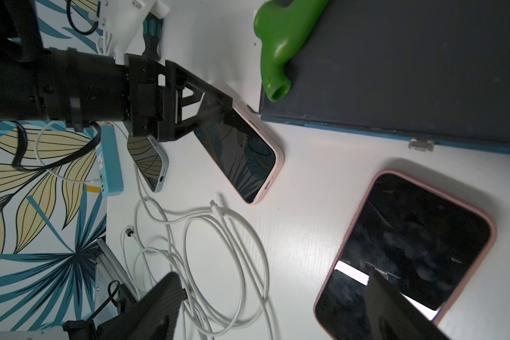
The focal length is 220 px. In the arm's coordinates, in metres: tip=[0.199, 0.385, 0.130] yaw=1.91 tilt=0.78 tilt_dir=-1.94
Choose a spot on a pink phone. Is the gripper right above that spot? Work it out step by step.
Pink phone: at (247, 155)
Where the gripper would land: (352, 225)
Error right in the image ≈ -0.120 m
Error up in the image ≈ 0.054 m
Image right, in the arm's axes = (cos(yaw), sin(yaw)) = (cos(1.91), sin(1.91)) = (-0.333, 0.943)
Image up, in the arm's axes = (-sin(yaw), cos(yaw)) = (-0.943, -0.333)
Move = error right · image right + error up · image up = -0.120 · (-0.333, 0.943) + 0.054 · (-0.943, -0.333) = (-0.011, -0.131) m
New position = tip + move = (0.199, 0.385) + (-0.011, -0.131) = (0.188, 0.254) m
Length of the move = √((-0.011)² + (-0.131)²) = 0.131 m
Lined up (within 0.02 m)? 0.131 ≥ 0.02, so no
